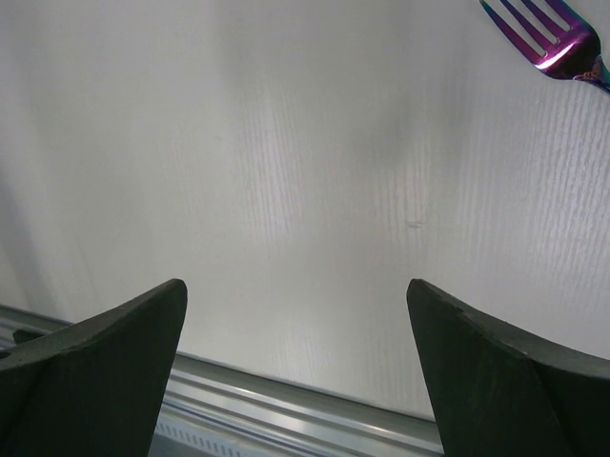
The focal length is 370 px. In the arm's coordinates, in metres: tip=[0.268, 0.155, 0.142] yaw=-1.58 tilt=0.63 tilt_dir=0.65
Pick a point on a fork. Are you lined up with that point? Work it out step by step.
Fork: pixel (568, 57)
Where the gripper would land if it went straight down: (373, 198)
Error right in the picture ≈ 0.095 m
Error up in the picture ≈ 0.088 m
Picture right, in the arm's axes = (cos(yaw), sin(yaw)) = (cos(-1.58), sin(-1.58)) = (-0.009, -1.000)
Picture up, in the arm's axes = (-sin(yaw), cos(yaw)) = (1.000, -0.009)
Move = error right * picture right + error up * picture up = 0.095 * (-0.009, -1.000) + 0.088 * (1.000, -0.009) = (0.087, -0.096) m
Target = tip + move = (0.268, 0.155) + (0.087, -0.096) = (0.355, 0.059) m
Length of the move = sqrt(0.087^2 + (-0.096)^2) = 0.130 m
Lined up (within 0.02 m)? 0.130 >= 0.02, so no
